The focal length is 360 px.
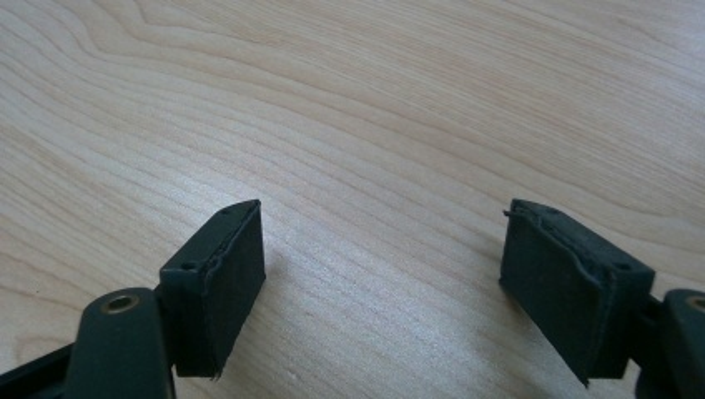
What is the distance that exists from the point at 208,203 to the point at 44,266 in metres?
0.051

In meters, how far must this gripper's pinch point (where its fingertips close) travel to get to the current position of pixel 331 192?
0.019

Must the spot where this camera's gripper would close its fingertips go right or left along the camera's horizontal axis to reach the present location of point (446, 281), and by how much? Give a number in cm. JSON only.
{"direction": "right", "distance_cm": 1.8}

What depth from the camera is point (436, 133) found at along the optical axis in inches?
5.14

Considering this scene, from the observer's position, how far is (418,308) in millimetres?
100

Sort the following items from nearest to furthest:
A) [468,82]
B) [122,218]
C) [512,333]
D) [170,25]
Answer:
[512,333], [122,218], [468,82], [170,25]

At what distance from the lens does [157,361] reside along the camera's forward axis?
5.0 centimetres

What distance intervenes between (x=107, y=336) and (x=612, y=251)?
0.085 m

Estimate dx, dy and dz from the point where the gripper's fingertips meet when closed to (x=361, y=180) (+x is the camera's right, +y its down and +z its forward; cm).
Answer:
(-0.6, -1.3, 0.9)

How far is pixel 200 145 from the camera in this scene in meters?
0.131

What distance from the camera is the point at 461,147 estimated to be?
0.418ft

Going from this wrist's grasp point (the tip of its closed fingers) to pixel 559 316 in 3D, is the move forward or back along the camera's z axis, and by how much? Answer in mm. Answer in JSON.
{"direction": "back", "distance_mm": 43}

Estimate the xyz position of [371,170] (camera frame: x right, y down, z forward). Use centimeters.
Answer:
(0.7, -1.0, 12.3)

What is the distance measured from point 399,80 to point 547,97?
0.187ft

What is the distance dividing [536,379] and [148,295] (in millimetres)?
91

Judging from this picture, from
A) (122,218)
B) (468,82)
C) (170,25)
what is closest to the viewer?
(122,218)

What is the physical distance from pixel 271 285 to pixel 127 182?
0.065 meters

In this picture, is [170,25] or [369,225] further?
[170,25]

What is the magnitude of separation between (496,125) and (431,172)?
0.033 metres

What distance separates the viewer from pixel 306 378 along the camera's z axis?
0.092m

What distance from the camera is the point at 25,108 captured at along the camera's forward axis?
142 mm

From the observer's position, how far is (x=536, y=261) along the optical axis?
7.6 centimetres

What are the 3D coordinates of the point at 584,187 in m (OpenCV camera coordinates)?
(0.076, -0.004, 0.118)

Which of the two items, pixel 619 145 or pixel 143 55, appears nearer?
pixel 619 145

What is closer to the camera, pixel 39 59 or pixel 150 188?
pixel 150 188

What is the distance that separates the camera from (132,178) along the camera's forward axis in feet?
0.406

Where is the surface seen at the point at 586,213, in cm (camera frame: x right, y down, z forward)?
(7.4, 0.5, 11.3)
